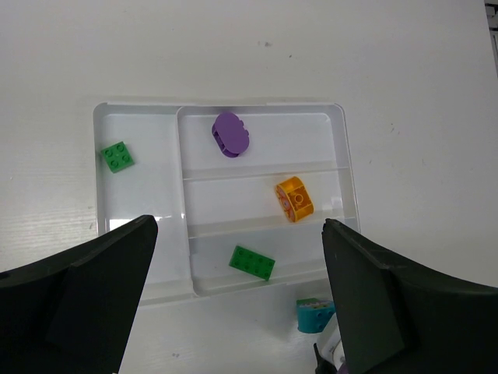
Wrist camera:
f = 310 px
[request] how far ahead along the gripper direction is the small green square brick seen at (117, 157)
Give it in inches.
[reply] The small green square brick seen at (117, 157) is 8.4 in ahead.
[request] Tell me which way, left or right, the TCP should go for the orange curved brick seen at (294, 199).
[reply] Right, I think.
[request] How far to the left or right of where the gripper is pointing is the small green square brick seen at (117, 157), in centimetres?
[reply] 17.4 cm left or so.
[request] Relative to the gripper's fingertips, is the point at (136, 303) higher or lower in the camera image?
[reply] The point at (136, 303) is lower in the camera image.
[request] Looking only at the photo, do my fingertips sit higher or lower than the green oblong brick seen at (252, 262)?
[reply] The fingertips are higher in the photo.
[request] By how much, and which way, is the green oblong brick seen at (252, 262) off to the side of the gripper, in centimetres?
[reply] I'd say 1.0 cm right.
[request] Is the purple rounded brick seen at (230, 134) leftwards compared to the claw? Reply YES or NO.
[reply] YES
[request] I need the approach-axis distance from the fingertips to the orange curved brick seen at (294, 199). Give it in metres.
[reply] 0.193 m from the fingertips.
